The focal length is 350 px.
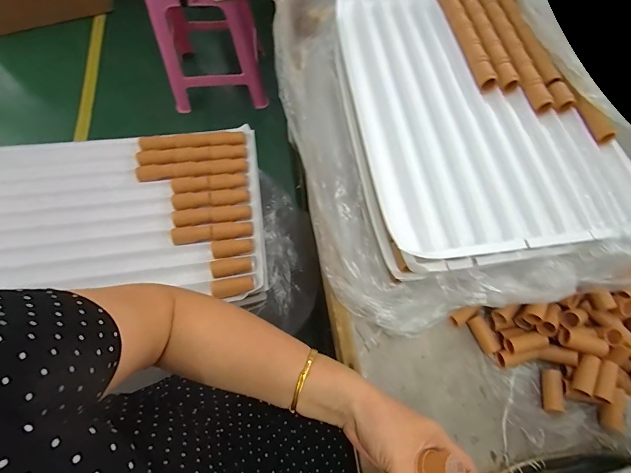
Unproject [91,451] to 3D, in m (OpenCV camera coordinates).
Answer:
(-0.101, 0.098, 0.163)

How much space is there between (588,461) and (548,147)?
36.9cm

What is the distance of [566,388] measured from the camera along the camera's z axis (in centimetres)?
38.2

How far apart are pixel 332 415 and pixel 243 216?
0.34 m

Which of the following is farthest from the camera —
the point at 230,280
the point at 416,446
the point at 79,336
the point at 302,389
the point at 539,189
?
the point at 230,280

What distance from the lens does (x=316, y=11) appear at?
22.94 inches

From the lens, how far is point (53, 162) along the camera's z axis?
607 millimetres

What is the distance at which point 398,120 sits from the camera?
0.47m

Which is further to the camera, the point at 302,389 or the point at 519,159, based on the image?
the point at 519,159

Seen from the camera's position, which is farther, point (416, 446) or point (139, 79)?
point (139, 79)

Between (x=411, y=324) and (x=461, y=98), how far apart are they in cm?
30.8

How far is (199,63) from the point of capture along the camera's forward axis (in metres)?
1.62

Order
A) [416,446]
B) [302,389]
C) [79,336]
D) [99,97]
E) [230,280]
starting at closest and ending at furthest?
1. [79,336]
2. [416,446]
3. [302,389]
4. [230,280]
5. [99,97]

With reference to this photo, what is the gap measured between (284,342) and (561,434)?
1.123 feet

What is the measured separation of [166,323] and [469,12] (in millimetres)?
565

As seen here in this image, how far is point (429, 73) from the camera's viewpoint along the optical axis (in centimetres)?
47.7

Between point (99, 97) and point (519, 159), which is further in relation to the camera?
point (99, 97)

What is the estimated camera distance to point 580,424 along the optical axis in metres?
0.39

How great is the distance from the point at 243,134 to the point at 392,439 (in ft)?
1.70

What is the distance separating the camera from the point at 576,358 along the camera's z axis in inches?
14.85

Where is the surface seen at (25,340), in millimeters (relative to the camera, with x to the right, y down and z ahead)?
(-144, 53, 184)

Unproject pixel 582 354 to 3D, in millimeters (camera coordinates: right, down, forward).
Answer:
(315, 140, 379)

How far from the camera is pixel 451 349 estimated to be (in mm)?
421
